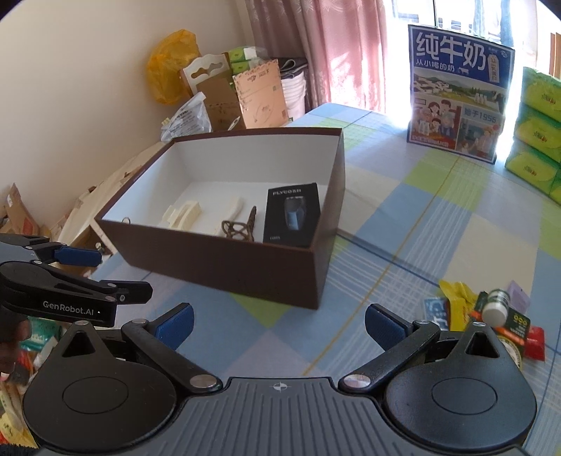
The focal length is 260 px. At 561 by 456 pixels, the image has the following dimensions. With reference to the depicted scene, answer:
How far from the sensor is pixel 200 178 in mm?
539

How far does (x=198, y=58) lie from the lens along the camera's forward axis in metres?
1.191

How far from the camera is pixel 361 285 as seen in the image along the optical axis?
0.323 m

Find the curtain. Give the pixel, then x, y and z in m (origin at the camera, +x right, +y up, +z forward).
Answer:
(336, 52), at (0.332, 1.155, 1.265)

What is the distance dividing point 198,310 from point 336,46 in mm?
1624

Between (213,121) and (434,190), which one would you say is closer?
(434,190)

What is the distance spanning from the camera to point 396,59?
3.576ft

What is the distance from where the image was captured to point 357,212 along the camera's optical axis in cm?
40.6

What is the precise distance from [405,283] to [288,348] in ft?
0.556

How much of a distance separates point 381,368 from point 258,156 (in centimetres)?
44.3

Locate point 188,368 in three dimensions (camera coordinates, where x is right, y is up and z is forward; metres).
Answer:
(-0.025, -0.034, 0.061)

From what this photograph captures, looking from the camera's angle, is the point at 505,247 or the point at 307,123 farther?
the point at 307,123

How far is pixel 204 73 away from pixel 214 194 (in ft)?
3.990

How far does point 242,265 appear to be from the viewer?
27.8 centimetres

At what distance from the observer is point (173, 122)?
3.443ft

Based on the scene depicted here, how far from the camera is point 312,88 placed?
4.916ft

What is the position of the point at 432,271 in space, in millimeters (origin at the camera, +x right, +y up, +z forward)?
(203, -39, 311)
